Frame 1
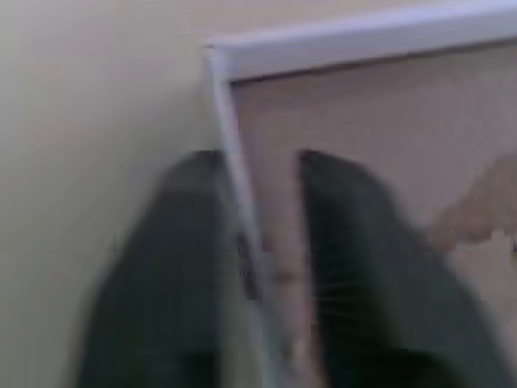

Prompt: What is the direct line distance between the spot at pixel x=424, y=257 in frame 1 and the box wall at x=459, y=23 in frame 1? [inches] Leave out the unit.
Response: 2.4

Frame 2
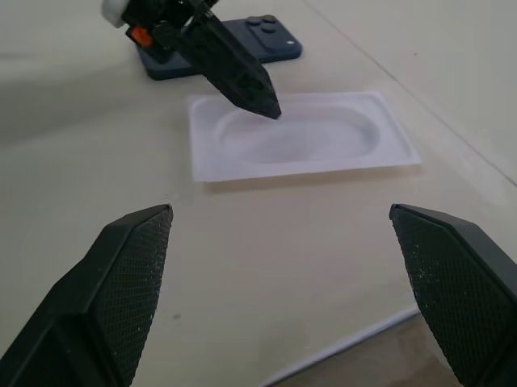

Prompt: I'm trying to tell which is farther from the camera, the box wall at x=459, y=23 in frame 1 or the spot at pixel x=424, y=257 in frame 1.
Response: box wall at x=459, y=23 in frame 1

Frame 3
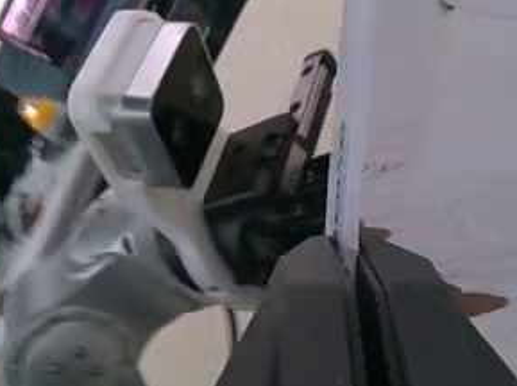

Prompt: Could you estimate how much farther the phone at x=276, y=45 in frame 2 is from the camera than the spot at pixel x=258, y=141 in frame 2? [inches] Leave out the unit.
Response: 2.9

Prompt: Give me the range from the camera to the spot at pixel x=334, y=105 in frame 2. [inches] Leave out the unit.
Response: 11.7

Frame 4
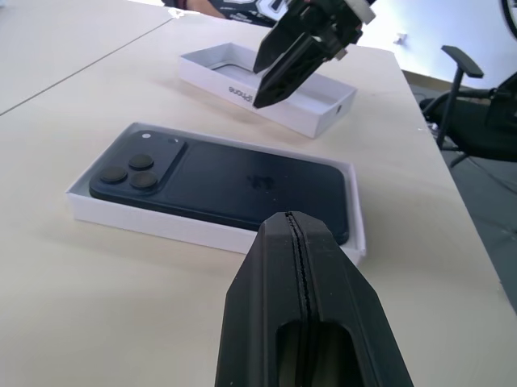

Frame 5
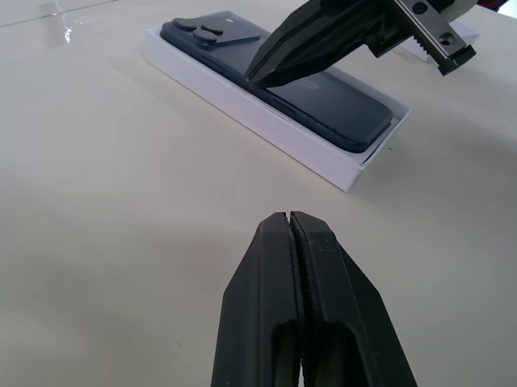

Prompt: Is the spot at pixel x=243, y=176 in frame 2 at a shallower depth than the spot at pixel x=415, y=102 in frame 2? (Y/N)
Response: Y.

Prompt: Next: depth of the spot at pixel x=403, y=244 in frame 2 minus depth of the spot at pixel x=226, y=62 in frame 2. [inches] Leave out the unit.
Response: -4.9

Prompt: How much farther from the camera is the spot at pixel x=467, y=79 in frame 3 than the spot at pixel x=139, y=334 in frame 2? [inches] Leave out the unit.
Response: 1.8

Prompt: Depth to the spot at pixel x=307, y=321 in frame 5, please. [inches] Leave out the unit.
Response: 2.4

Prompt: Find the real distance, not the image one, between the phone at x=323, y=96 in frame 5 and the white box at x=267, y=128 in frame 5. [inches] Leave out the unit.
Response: 1.6

